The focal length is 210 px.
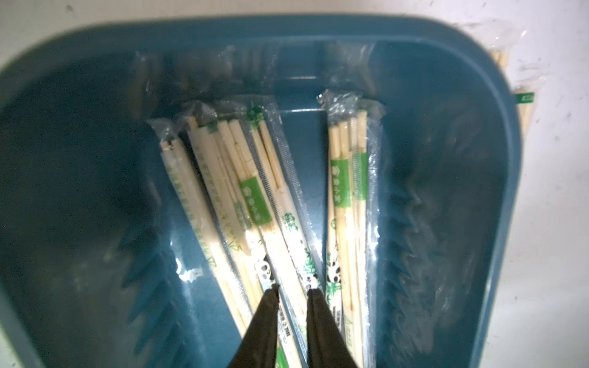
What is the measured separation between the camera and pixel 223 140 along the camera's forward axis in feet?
0.352

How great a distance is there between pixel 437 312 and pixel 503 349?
18.9 centimetres

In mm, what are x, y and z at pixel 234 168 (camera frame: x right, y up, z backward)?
(-32, 7, -111)

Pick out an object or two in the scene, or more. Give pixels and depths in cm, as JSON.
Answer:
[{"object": "paired disposable chopsticks", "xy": [270, 241], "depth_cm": 12.6}]

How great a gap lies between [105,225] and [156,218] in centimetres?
2.9

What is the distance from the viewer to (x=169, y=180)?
11.0 cm

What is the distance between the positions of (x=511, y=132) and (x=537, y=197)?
159 millimetres

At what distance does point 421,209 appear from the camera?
0.113 m

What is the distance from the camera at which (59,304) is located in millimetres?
65

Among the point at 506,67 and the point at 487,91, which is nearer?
the point at 487,91

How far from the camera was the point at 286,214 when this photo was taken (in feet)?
0.405

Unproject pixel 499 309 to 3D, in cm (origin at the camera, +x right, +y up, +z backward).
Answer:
(19.2, -11.1, -19.2)

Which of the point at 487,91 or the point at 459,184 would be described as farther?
the point at 459,184

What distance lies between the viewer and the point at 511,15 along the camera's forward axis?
0.405 feet

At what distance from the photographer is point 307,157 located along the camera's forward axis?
12.1 cm

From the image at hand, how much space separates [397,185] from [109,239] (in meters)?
0.147

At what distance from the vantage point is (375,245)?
140mm

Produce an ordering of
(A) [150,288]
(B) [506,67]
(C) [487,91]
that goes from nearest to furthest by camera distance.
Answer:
(C) [487,91], (A) [150,288], (B) [506,67]
